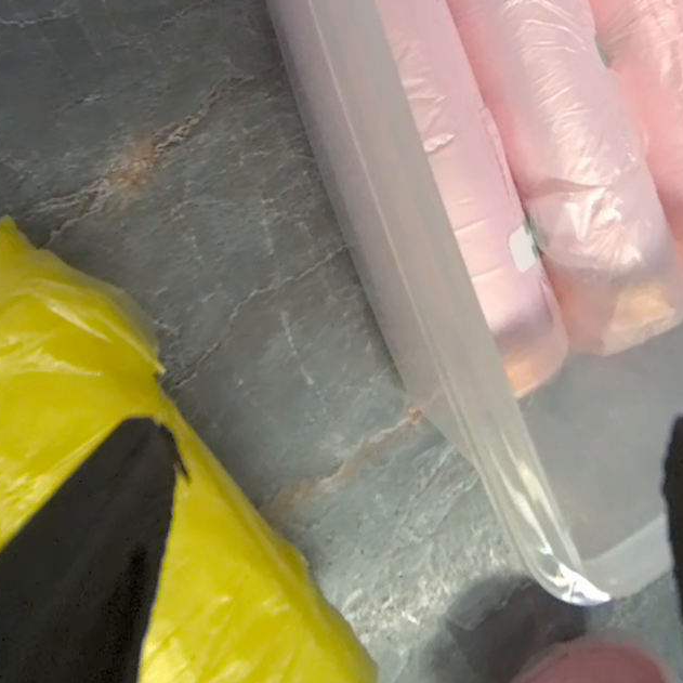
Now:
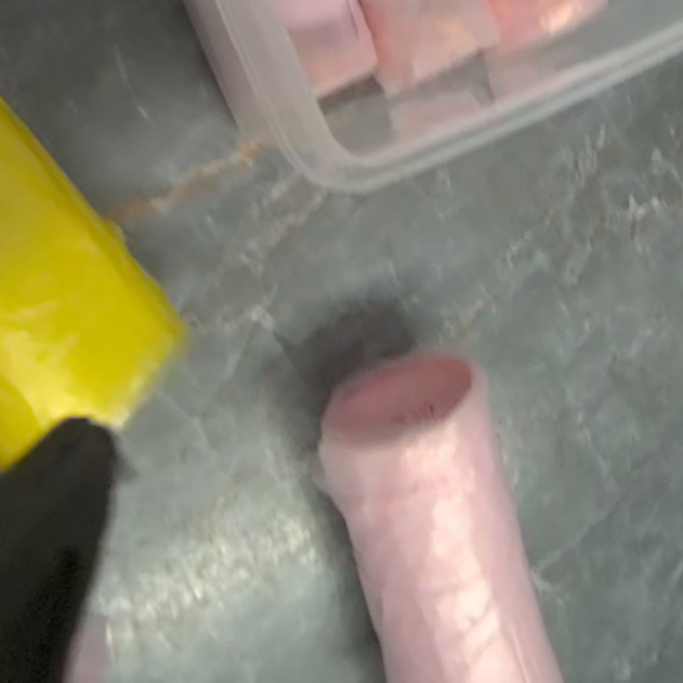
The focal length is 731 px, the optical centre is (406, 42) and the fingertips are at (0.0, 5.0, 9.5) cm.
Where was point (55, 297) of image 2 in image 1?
out of view
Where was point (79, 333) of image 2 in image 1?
out of view
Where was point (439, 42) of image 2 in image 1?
[635, 319]
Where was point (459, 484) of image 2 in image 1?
out of view
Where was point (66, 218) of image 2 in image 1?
[257, 575]
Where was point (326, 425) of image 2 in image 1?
out of view
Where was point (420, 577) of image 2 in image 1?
out of view
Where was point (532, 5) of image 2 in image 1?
out of view
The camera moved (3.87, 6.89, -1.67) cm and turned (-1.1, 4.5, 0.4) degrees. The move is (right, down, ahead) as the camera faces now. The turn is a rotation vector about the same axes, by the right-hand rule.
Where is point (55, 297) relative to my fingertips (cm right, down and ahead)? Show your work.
Same point in image 1: out of view, so can't triangulate
Depth by eye ~ 17.2 cm
Right of the camera ~ -8.3 cm
Down from the camera ~ 5.6 cm
From the fingertips = (right, down, depth) - fingertips = (-8.3, 5.6, 17.2) - (0.0, 5.0, 9.5) = (-8.3, 0.6, 7.7) cm
Between the fingers? no
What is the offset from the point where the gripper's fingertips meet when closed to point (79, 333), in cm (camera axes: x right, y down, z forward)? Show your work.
Same point in image 1: out of view, so can't triangulate
Depth by eye ~ 17.3 cm
Right of the camera ~ -7.8 cm
Down from the camera ~ 6.5 cm
From the fingertips = (right, down, depth) - fingertips = (-7.8, 6.5, 17.3) - (0.0, 5.0, 9.5) = (-7.8, 1.5, 7.8) cm
Between the fingers? no
